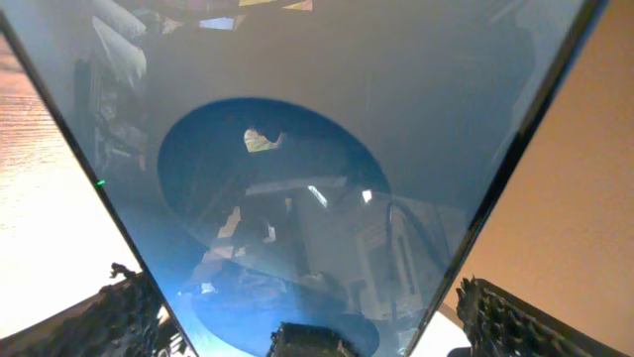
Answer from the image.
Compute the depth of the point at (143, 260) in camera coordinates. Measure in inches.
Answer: 3.4 inches.
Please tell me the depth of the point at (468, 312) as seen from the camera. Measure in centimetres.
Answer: 9.4 centimetres.
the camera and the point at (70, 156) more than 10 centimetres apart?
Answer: Yes.
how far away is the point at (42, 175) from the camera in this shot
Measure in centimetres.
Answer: 18.8 centimetres.
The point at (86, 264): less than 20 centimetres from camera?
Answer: No.
